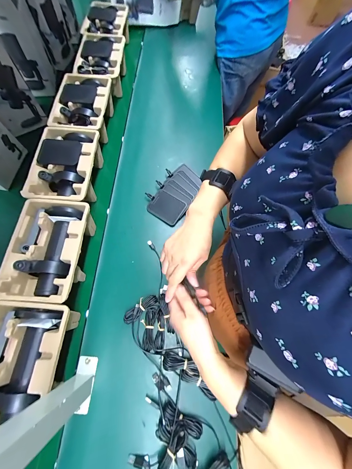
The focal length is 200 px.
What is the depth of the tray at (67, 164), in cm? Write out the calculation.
Opposite edges: (30, 165), (102, 165)
Actual size ≈ 20.3 cm
Size in the image = 102 - 30 = 72 px
Distance = focal length · actual size / size in the image = 200 · 20.3 / 72 = 56.4 cm
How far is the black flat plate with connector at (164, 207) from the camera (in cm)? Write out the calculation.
Opposite edges: (146, 194), (183, 215)
Actual size ≈ 12.7 cm
Size in the image = √((183 - 146)² + (215 - 194)²) = 43 px
Distance = focal length · actual size / size in the image = 200 · 12.7 / 43 = 59.1 cm
